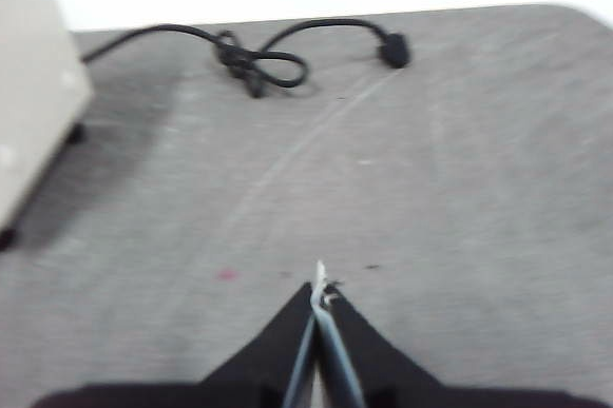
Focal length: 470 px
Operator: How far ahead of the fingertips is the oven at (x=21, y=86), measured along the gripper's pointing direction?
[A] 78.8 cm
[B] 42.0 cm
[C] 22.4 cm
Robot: [C]
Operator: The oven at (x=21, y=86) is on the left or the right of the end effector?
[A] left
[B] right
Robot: [A]
